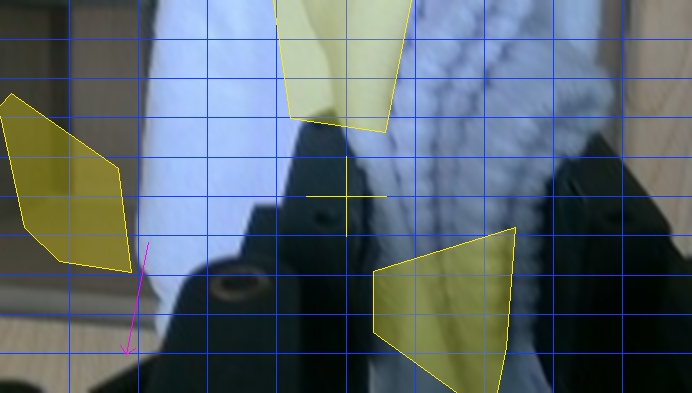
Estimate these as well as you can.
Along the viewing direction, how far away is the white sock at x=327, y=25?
92 mm.
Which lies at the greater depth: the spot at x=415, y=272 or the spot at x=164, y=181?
The spot at x=164, y=181.
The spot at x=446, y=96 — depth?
88 mm.
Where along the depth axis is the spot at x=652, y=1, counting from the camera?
227 mm.
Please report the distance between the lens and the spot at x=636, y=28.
229 mm.
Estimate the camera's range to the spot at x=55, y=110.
263 mm.
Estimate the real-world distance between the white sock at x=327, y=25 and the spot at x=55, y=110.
198 mm.
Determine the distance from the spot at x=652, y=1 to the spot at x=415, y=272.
178 mm.
